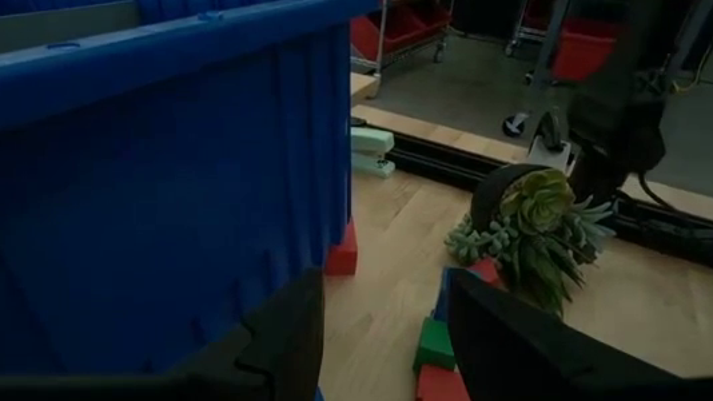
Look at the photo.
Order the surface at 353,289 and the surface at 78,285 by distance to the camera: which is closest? Should be the surface at 78,285.
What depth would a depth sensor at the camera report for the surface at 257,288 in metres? Roughly 0.268 m.
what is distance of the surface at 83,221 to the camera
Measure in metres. Somewhere near 0.144 m.
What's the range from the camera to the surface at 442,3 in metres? Roughly 3.405 m.
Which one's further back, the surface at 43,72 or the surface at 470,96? I'd go with the surface at 470,96.
